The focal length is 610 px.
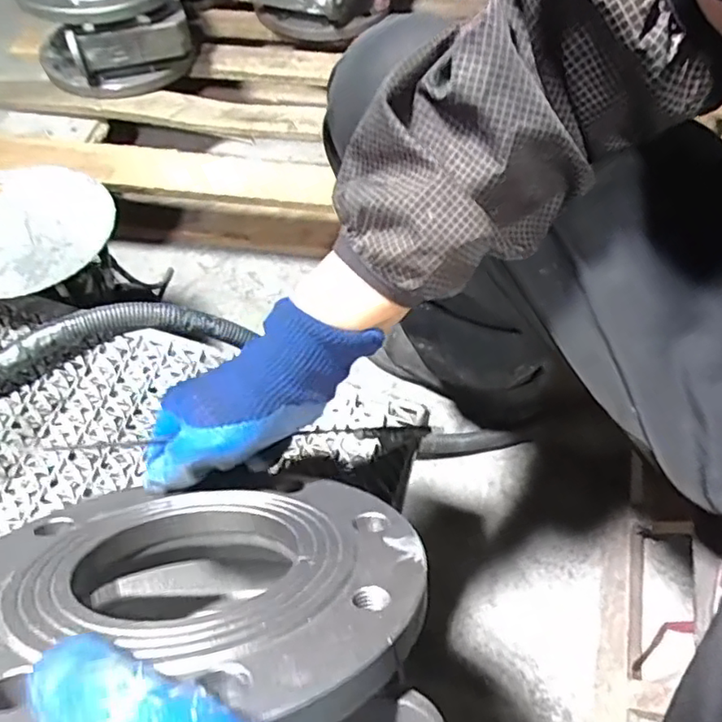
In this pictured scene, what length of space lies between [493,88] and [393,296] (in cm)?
11.1

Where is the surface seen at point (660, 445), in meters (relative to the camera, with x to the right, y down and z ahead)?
(0.177, 0.049, 0.359)

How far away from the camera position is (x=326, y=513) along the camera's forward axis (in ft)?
1.079

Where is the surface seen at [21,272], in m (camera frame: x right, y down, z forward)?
(-0.287, -0.075, 0.511)

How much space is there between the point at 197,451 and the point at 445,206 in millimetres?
179

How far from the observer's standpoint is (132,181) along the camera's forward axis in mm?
731

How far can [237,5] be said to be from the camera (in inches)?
39.02

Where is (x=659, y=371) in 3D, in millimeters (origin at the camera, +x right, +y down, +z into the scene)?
(176, 6, 356)

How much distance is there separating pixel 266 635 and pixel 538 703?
453 mm

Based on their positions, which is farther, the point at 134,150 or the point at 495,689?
the point at 134,150

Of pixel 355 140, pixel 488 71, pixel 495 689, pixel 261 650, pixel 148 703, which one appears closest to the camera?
pixel 148 703

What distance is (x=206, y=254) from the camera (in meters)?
0.861

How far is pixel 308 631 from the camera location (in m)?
0.230

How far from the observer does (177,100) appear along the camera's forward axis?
823 mm

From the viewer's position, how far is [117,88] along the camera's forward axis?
789mm

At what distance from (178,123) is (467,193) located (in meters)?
0.661

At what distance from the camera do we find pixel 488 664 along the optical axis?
0.587 m

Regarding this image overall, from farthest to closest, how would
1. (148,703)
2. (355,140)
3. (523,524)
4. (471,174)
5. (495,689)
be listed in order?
(523,524)
(495,689)
(355,140)
(471,174)
(148,703)

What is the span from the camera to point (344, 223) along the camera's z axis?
12.57 inches

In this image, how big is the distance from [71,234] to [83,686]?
0.456m

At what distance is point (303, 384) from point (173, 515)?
0.100m

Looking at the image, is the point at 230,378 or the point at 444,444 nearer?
the point at 230,378

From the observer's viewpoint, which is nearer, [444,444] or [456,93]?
[456,93]
